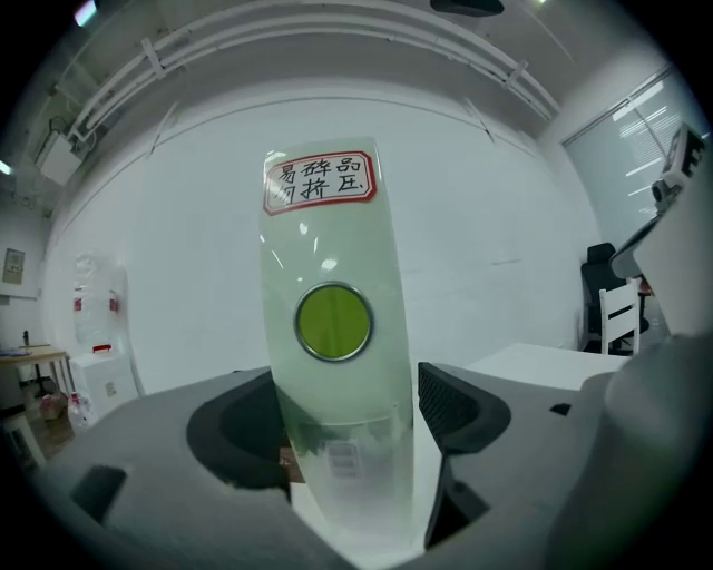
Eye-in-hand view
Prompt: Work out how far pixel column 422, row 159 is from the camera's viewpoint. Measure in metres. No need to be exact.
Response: 0.70 m.

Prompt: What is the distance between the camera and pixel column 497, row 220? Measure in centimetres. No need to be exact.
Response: 73 cm.

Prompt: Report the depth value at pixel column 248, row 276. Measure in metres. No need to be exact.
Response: 0.54 m.

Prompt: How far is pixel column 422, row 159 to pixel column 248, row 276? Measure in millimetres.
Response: 944 mm.

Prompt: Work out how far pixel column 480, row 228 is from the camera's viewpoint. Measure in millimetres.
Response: 703 mm.

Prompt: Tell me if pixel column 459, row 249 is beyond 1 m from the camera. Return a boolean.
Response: False

